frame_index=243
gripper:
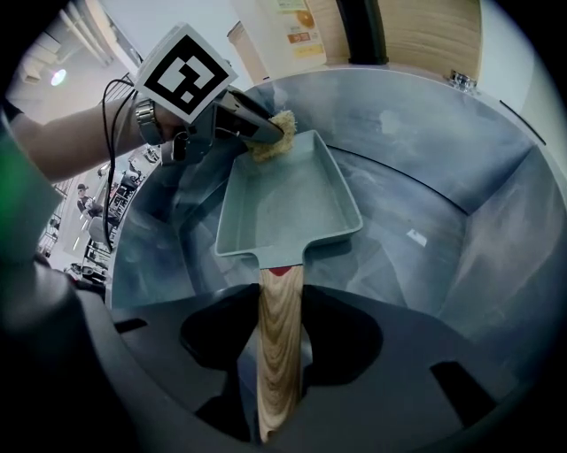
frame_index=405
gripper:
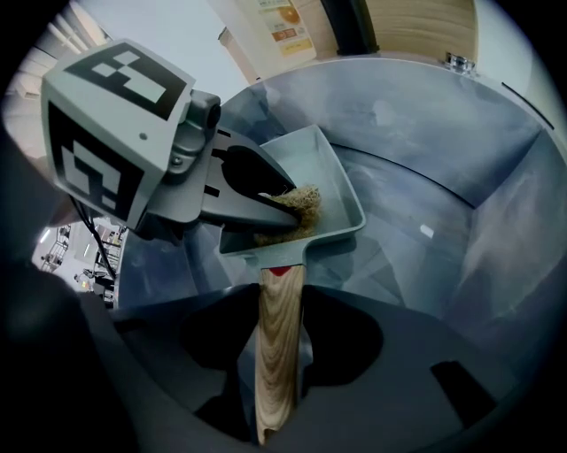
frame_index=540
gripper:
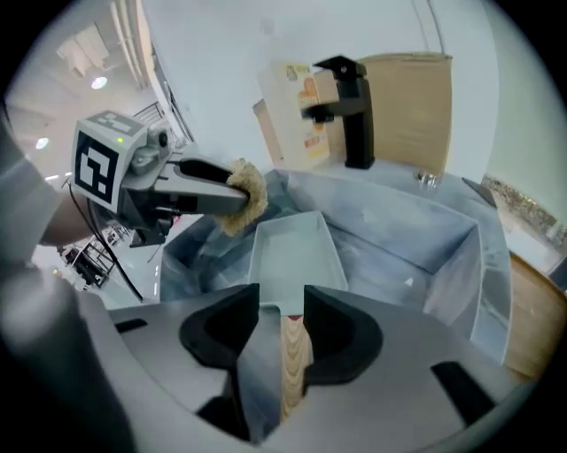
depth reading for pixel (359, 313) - 5.8 centimetres
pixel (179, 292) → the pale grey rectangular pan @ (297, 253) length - 24.6 centimetres
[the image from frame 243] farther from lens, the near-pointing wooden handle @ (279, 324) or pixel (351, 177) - pixel (351, 177)
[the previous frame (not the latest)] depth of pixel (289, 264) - 11.1 centimetres
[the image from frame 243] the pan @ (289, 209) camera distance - 16.3 centimetres
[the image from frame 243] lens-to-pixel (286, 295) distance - 9.8 centimetres
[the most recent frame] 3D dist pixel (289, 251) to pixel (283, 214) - 14.5 centimetres
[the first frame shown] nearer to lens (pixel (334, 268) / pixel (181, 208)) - pixel (334, 268)
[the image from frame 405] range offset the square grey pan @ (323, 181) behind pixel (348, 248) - 4.8 centimetres
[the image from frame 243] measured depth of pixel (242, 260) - 17.3 centimetres
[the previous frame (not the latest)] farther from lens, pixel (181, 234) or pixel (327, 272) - pixel (327, 272)
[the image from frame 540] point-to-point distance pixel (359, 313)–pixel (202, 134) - 174.1 centimetres
